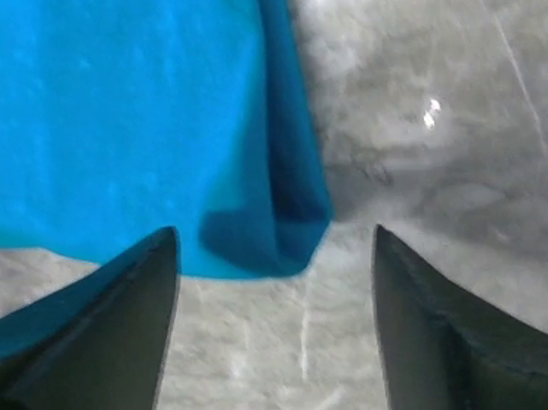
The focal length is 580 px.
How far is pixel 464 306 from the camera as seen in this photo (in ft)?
0.305

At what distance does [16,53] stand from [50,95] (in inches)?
0.67

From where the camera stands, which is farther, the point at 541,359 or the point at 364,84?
the point at 364,84

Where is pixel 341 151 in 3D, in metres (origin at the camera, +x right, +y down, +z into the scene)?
(0.019, -0.015, 0.159)

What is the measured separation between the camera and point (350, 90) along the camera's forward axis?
0.491 ft

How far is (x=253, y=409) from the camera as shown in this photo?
8.98 inches

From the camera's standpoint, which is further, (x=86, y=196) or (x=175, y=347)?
(x=175, y=347)

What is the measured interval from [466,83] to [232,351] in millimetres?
132

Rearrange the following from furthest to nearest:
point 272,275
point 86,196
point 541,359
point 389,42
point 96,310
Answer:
point 86,196 → point 272,275 → point 389,42 → point 96,310 → point 541,359

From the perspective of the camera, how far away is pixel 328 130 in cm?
15.8

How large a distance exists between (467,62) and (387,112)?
0.079ft

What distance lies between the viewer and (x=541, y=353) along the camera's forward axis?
7.2cm

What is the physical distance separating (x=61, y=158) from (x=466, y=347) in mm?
152

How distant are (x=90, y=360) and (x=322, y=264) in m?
0.100

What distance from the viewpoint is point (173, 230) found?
15.1 centimetres

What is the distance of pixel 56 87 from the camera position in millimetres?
178

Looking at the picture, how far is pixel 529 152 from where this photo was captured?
0.442 ft

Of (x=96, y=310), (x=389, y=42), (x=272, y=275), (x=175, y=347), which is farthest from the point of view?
(x=175, y=347)

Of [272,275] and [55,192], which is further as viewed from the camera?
[55,192]

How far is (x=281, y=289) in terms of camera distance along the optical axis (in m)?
0.193

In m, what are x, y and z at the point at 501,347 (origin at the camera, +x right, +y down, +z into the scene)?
(0.029, 0.018, 0.075)

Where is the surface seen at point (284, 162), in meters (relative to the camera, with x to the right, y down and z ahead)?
(0.003, -0.012, 0.159)

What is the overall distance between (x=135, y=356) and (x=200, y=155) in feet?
0.215
